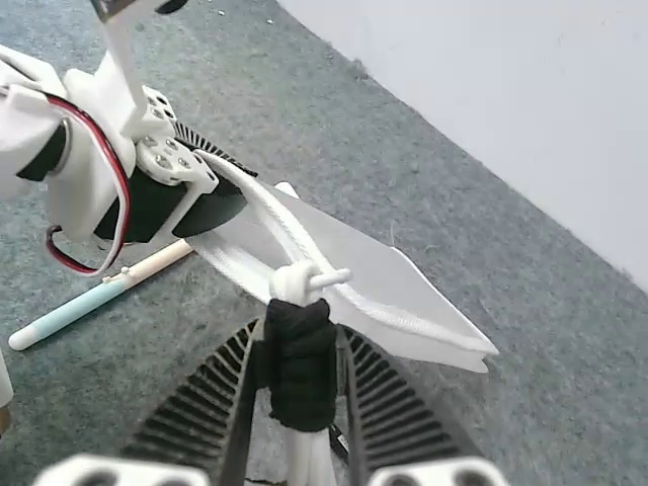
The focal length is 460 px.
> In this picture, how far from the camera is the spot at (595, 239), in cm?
46.6 centimeters
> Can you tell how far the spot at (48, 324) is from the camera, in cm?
28.6 centimeters
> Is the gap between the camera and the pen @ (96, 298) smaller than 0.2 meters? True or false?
false
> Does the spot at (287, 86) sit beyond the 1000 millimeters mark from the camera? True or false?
false
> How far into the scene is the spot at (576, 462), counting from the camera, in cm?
32.4 centimeters
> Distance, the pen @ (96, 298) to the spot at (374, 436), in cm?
27.6 centimeters
